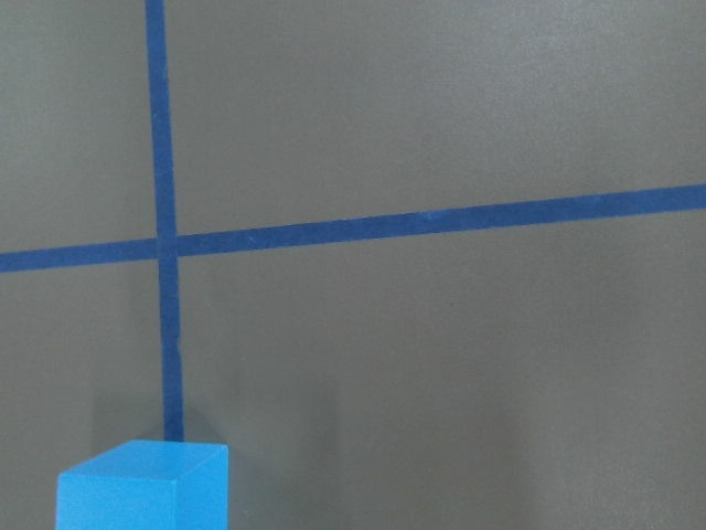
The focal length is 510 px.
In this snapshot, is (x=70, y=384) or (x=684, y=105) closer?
(x=684, y=105)

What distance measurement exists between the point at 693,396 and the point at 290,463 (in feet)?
0.553

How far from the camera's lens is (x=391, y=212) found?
22.7 centimetres

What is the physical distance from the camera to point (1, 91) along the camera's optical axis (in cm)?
26.6

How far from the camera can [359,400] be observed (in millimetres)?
224

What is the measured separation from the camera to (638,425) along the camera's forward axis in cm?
20.4

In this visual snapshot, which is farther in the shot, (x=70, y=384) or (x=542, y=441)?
(x=70, y=384)

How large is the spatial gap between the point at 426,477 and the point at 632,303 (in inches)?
4.41

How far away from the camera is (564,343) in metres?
0.211

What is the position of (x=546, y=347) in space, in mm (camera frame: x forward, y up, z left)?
(212, -35, -80)

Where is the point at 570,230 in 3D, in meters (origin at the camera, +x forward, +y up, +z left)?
(0.213, 0.014, -0.091)

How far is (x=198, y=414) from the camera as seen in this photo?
23.6cm

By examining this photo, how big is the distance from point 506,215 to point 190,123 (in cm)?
15.5

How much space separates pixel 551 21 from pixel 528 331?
13.4 cm

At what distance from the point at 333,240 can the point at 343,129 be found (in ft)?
0.167

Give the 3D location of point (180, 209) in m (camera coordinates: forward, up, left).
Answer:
(0.244, 0.026, 0.083)

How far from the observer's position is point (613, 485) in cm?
20.4

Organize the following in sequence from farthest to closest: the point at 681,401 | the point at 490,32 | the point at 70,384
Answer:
the point at 70,384 → the point at 490,32 → the point at 681,401

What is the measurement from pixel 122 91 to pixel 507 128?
18.7cm

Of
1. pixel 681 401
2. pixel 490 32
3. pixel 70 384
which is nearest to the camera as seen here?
pixel 681 401

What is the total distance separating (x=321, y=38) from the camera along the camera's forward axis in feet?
0.779

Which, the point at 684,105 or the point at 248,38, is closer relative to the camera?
the point at 684,105

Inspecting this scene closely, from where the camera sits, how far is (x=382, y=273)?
0.226 metres
